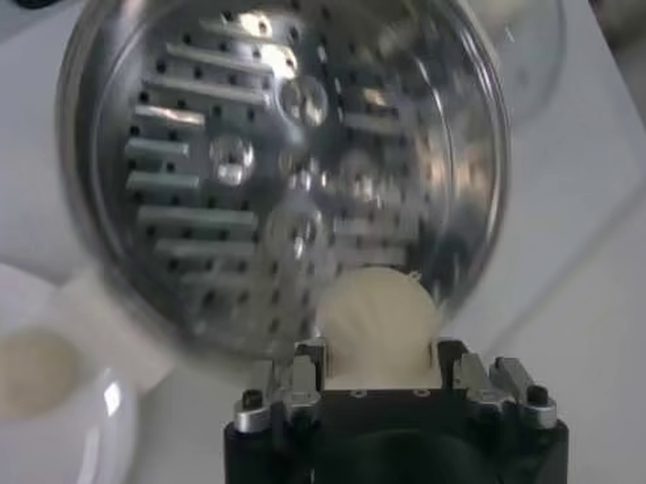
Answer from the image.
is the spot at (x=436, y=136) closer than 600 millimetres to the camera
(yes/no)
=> yes
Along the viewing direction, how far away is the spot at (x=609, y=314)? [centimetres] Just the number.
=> 53
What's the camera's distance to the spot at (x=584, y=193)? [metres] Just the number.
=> 0.61
